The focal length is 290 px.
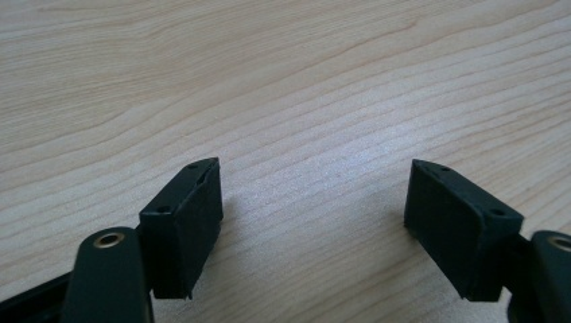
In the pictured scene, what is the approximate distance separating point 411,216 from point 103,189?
11.4 cm

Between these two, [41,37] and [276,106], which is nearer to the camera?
[276,106]

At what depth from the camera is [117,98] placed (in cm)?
13.4

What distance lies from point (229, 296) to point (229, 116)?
7.3 cm

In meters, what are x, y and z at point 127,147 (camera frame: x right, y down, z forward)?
(-0.066, -0.006, 0.121)

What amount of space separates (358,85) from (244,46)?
6.3 cm

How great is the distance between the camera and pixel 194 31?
158mm

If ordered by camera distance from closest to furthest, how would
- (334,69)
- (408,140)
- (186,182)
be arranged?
(186,182)
(408,140)
(334,69)

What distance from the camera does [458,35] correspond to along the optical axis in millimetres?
157

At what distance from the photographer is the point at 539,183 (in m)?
0.113

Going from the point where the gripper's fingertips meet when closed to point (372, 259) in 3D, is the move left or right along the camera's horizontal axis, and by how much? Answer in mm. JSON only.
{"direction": "right", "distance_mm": 20}

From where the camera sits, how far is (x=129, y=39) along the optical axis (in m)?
0.155

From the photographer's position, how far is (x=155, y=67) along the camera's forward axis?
145 mm

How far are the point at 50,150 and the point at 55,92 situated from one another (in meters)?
0.034

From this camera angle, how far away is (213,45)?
153 millimetres

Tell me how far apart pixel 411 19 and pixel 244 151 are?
12.4cm

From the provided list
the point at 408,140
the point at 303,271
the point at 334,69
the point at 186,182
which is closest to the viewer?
the point at 186,182

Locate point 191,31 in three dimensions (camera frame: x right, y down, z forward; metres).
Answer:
(-0.051, -0.071, 0.158)

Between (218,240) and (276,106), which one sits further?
(276,106)

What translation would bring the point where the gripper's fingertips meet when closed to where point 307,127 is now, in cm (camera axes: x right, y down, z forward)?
(0.0, -2.2, 1.3)

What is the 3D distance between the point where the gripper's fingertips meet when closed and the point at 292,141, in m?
0.019

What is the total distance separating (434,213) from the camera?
0.074 m

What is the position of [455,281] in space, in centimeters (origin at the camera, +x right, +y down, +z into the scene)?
(3.9, 2.8, 6.7)

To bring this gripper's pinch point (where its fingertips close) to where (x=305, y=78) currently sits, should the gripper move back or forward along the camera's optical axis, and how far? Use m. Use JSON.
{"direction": "forward", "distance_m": 0.027}

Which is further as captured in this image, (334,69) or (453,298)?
(334,69)

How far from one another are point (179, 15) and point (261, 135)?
0.318 feet

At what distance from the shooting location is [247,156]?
4.68 inches
